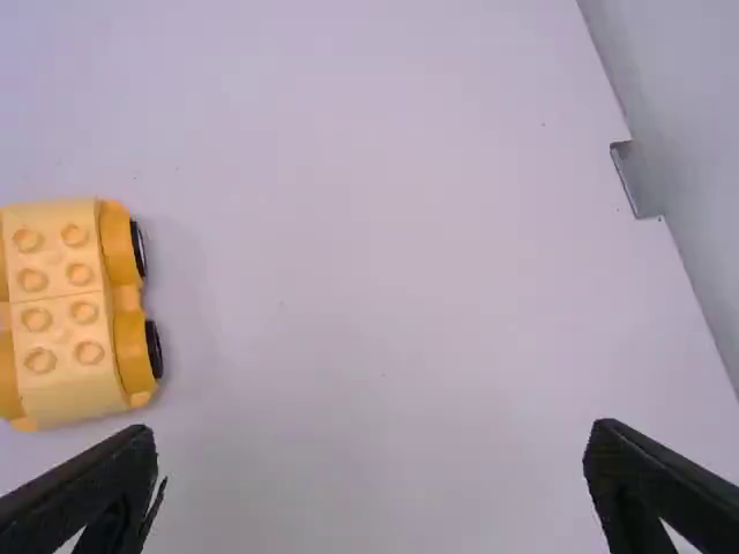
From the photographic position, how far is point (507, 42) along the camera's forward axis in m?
0.346

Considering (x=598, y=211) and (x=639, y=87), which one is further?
(x=639, y=87)

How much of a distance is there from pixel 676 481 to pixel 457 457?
0.196 meters

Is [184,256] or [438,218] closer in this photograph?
[184,256]

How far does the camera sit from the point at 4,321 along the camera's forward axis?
0.178 m

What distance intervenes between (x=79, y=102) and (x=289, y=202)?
0.387 ft

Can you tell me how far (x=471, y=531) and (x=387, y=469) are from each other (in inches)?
2.33

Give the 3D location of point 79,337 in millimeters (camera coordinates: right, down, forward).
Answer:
(-112, 21, 172)

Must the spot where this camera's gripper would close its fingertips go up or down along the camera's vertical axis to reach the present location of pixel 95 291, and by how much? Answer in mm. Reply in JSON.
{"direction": "up", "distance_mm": 31}

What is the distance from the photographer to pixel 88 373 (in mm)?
170

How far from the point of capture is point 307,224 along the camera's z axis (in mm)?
256

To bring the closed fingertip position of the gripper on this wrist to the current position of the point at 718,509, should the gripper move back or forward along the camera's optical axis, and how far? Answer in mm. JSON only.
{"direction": "back", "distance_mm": 35}

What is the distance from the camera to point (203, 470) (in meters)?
0.209

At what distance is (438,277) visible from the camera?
0.902 ft

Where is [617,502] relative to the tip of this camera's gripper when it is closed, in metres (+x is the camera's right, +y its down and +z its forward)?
(0.045, 0.006, -0.011)

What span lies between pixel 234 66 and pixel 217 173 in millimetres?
71

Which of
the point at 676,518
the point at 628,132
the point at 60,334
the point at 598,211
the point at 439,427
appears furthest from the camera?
the point at 628,132

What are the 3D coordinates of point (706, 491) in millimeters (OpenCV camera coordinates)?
(47, 29, 63)

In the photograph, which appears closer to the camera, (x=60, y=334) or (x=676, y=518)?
(x=676, y=518)

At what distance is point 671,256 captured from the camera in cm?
34.7

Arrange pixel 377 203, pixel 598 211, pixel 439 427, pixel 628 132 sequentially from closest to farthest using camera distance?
1. pixel 439 427
2. pixel 377 203
3. pixel 598 211
4. pixel 628 132

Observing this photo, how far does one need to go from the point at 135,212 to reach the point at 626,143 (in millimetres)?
361

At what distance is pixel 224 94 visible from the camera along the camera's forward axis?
0.259 meters

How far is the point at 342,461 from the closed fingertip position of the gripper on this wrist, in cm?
14.8

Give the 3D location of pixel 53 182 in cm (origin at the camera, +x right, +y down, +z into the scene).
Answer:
(-15.5, -4.9, 21.9)

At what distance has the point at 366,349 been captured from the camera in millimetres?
249

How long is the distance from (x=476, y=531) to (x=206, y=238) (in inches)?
8.41
